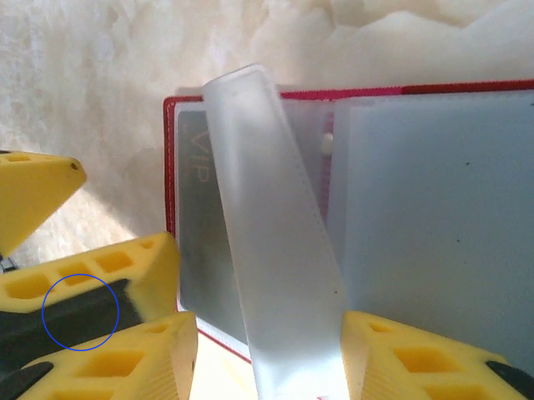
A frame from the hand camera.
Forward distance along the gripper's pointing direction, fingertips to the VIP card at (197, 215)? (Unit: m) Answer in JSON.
{"estimate_m": 0.060}
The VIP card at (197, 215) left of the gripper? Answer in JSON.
{"estimate": true}
